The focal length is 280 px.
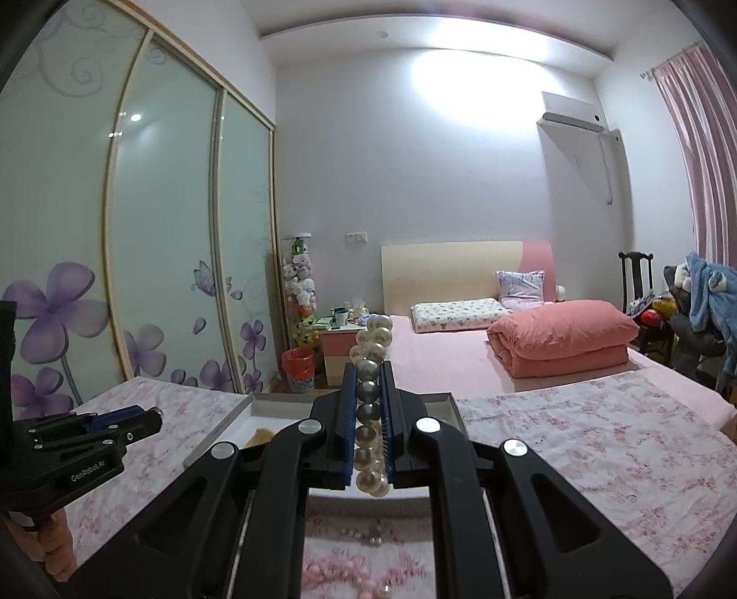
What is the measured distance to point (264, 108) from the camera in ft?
6.28

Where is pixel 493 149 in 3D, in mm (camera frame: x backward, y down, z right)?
(-2009, -1269, 1065)

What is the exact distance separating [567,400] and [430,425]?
1.426 feet

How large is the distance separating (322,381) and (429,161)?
1.95m

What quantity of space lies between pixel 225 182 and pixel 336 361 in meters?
1.46

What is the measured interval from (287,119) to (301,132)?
0.748ft

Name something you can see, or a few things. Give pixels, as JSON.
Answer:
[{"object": "pearl bracelet", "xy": [368, 406]}]

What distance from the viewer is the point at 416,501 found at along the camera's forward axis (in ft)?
0.67

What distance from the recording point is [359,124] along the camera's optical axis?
2096 millimetres

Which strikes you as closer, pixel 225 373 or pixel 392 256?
pixel 225 373

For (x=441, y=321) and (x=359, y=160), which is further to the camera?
(x=359, y=160)

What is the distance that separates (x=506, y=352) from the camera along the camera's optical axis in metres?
1.22

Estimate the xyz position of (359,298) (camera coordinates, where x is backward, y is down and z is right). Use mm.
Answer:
(-2277, -4, -66)

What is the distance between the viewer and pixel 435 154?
2.07 meters

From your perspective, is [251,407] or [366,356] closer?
[366,356]

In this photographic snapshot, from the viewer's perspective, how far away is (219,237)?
1467mm

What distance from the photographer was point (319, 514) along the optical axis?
218 mm

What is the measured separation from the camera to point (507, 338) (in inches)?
48.70
